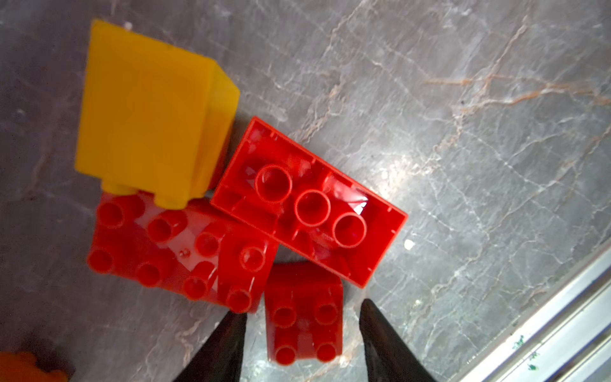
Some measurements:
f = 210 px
From the camera, how far is the spot at (394,250)? Report lengths in cm. Answer in a sentence.
The camera is separated from the spot at (394,250) by 10.6 cm.
Looking at this photo, what's the depth of the spot at (169,150)? Report lengths in cm. Answer in a sentence.
The z-distance from the camera to the spot at (169,150) is 6.2 cm.
Looking at this photo, what's the depth of the spot at (551,251)? Report lengths in cm. Answer in a sentence.
The camera's distance to the spot at (551,251) comes out to 11.2 cm.
Please report the distance between the lens and the spot at (491,97). Report lengths in cm. Answer in a sentence.
The camera depth at the spot at (491,97) is 9.7 cm.
How far apart, point to point, are the spot at (169,150) and the spot at (246,53)? Report lengths in cm. Answer in a sentence.
The distance separating the spot at (169,150) and the spot at (246,53) is roughly 5.1 cm.
Tell me the distance between the spot at (491,97) and the spot at (551,251). Report lengths in cm. Answer in a sentence.
In the real scene, the spot at (491,97) and the spot at (551,251) are separated by 8.3 cm, point to point.
